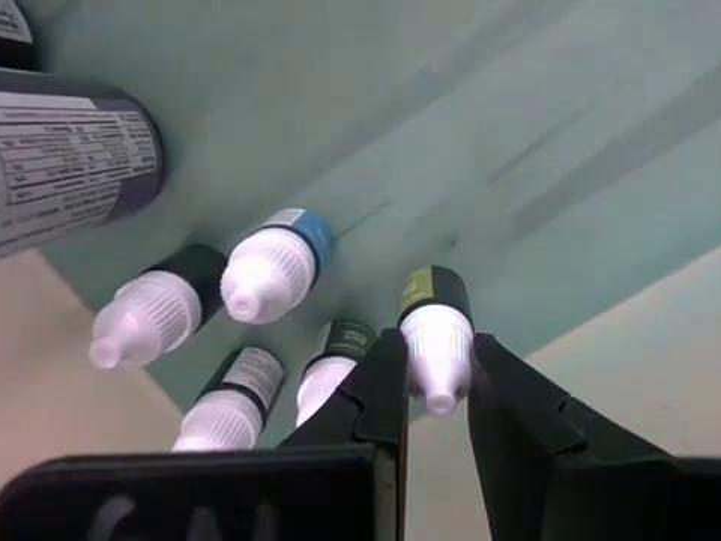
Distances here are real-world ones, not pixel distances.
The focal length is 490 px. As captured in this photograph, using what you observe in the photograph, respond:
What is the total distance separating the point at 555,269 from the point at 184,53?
112mm

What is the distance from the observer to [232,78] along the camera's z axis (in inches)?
4.96

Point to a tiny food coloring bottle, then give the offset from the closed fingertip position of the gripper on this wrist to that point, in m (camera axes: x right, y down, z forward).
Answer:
[433,307], offset (-0.004, -0.012, -0.001)

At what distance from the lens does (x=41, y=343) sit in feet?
0.50

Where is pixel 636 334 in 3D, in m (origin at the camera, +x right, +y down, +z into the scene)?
(0.081, 0.019, 0.136)

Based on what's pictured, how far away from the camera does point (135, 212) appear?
0.13 m

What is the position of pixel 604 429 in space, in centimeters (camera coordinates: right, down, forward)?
(3.2, 2.1, 6.2)

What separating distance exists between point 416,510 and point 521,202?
10.7 centimetres

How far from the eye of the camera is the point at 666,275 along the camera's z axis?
0.13m

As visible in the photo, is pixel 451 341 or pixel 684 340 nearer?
pixel 451 341

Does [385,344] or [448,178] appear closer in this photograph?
[385,344]

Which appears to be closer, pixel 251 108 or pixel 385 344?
pixel 385 344

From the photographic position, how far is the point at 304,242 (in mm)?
111

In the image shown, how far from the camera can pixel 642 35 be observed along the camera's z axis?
0.372 ft

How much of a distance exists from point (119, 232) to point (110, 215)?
2.5cm

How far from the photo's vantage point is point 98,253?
0.470ft

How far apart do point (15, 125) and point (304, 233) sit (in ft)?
0.18

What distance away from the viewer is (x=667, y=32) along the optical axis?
4.44 inches
